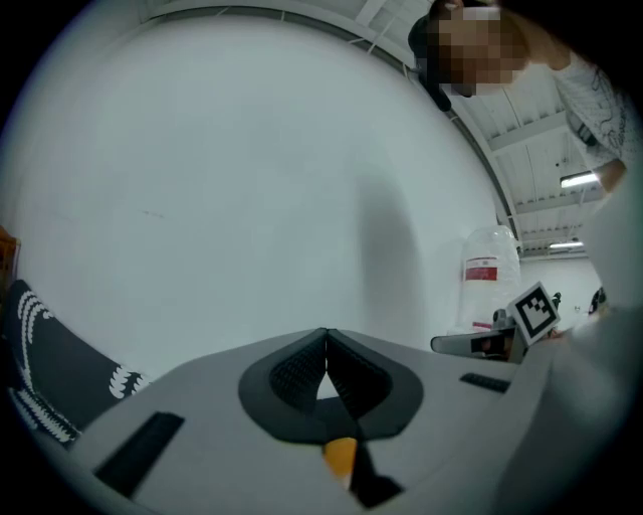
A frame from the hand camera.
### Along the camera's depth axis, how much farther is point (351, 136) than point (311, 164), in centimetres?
around 5.6cm

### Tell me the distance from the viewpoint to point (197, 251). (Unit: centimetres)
around 24.3cm

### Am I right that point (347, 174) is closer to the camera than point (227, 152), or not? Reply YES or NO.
NO

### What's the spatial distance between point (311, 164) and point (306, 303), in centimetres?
around 33.4cm

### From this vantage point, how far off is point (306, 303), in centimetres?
around 32.0cm

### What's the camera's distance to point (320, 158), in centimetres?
around 35.5cm

